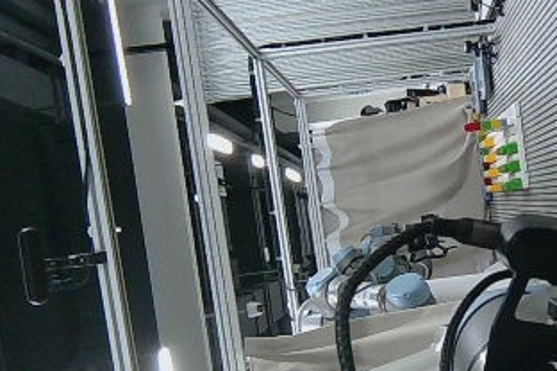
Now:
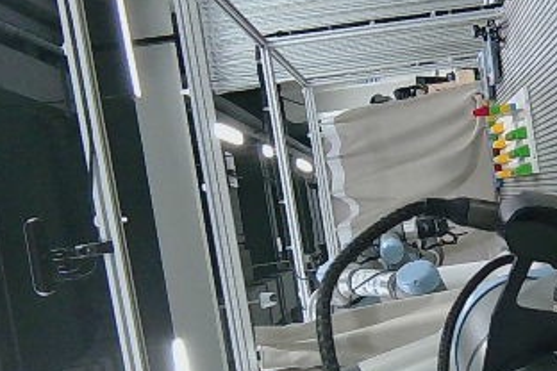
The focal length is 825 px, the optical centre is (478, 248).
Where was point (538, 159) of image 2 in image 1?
[528, 174]
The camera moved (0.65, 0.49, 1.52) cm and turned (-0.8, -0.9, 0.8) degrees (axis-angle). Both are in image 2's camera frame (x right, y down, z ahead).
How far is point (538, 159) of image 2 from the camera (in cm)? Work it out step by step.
Match in image 1: (528, 174)
Lens distortion: small
With the camera's turn undone = (528, 174) rotated by (0.8, 0.9, -0.8) degrees = (540, 162)
Shift in y = 162 − 159 = 3 px, too small to triangulate
Depth by eye ≈ 289.8 cm
